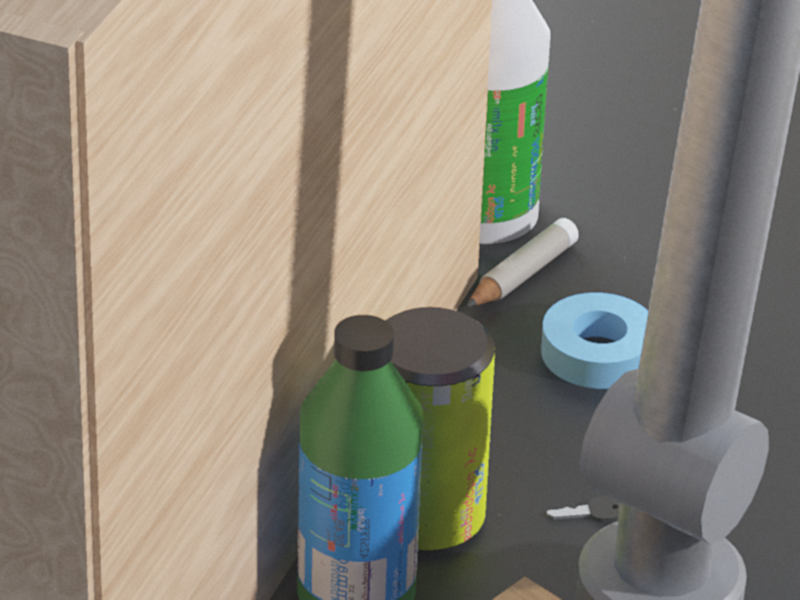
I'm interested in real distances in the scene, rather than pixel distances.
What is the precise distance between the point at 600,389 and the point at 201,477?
37.1 centimetres

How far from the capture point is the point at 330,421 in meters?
1.664

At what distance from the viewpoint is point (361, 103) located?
5.542ft

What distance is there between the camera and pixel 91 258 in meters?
1.395

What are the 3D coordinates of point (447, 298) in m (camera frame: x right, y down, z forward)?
(0.028, -0.001, 1.934)

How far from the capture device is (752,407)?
1893mm

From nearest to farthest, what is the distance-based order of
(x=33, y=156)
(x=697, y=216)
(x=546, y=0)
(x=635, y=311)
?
(x=33, y=156) → (x=697, y=216) → (x=635, y=311) → (x=546, y=0)

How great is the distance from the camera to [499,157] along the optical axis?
6.481ft

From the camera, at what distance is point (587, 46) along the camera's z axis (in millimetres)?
2194

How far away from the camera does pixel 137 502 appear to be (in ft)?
4.994

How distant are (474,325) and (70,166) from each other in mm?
429

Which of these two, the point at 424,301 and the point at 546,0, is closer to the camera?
the point at 424,301

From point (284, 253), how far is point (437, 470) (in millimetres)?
177

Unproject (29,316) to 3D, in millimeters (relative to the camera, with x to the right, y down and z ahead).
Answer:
(-159, 7, 1417)

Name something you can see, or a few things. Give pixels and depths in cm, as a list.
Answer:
- key (592,510): 181.2 cm

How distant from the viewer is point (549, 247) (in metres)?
1.988

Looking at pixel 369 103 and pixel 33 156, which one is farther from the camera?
pixel 369 103

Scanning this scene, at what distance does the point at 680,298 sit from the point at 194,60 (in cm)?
29.9
